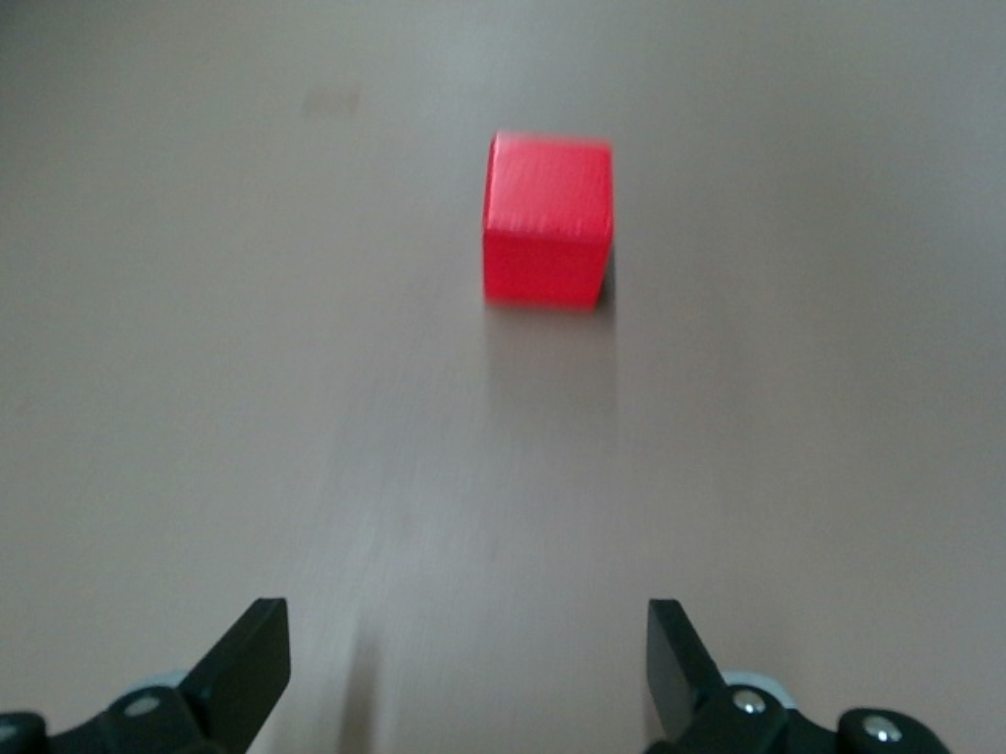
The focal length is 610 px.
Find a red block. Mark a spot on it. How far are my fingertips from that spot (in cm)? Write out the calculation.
Where the fingertips would meet: pixel (469, 614), depth ≈ 16.4 cm
Red block: pixel (547, 222), depth ≈ 22.1 cm
Forward = object depth − fingertip depth = 22.1 − 16.4 = 5.7 cm
Right of the fingertips ≈ 2.5 cm
Down from the fingertips ≈ -12.1 cm
Straight-line distance = √(forward² + right² + down²) = √(5.7² + 2.5² + (-12.1)²) = 13.6 cm
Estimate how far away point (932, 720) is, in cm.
18.6
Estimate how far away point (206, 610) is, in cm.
19.6
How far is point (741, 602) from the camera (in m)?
0.201
